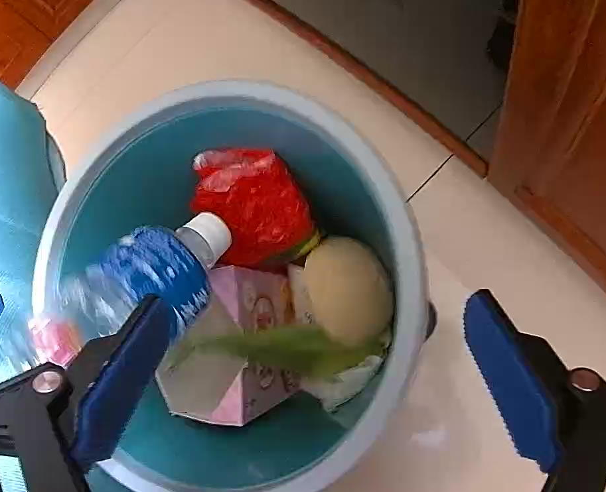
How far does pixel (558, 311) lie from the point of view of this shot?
Estimated at 47.5 cm.
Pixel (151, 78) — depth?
Close to 83.0 cm.
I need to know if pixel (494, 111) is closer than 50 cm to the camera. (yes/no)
Yes.
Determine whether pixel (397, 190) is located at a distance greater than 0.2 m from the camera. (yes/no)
No.
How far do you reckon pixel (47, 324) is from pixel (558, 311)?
Close to 56.5 cm.
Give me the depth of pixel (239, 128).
The camera is 24.5 cm from pixel (239, 128).
